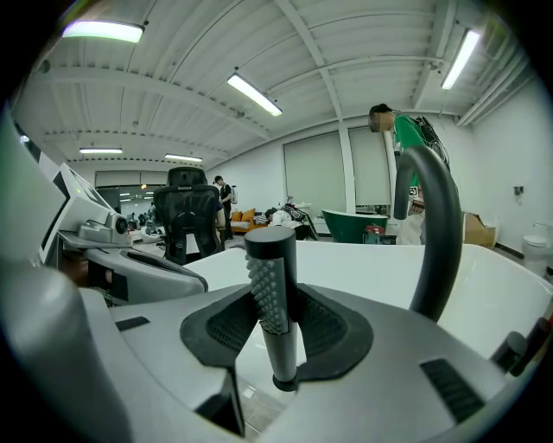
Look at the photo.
- How far is the surface at <196, 205> from me, looking through this camera? [m] Roughly is fine.
- 0.9 m
- Please determine whether the surface at <288, 163> is closer to the camera than the surface at <347, 204>. Return a boolean.
- False
- What's the distance to the surface at <331, 198> from the camera position? [m] Roughly is fine.
- 3.0 m
- What distance separates the surface at <174, 132> from the camera? [m] Roughly is fine.
- 2.4 m
- What distance separates the surface at <347, 204> from the surface at <288, 163>? [m] Roughly is fine.
- 1.9 m
- Would the surface at <363, 209> be more than 2 m from the camera in this shot? Return a boolean.
- True
- I need to know: is the surface at <185, 112> over 4.1 m from the camera? Return a boolean.
- False
